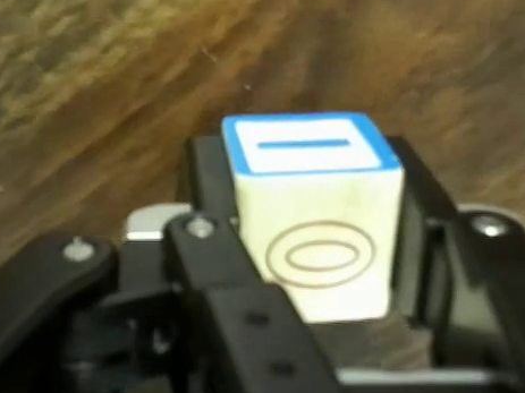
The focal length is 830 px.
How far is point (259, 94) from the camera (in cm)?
17.8
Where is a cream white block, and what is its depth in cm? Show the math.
Position in the image: (319, 240)
Endpoints: (312, 113), (317, 323)
Apparent size = √((317 - 312)² + (323 - 113)²) = 210 px
Actual size ≈ 3.9 cm
Distance = focal length × actual size / apparent size = 830 × 3.9 / 210 = 15.4 cm
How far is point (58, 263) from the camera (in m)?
0.12
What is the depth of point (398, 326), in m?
0.19
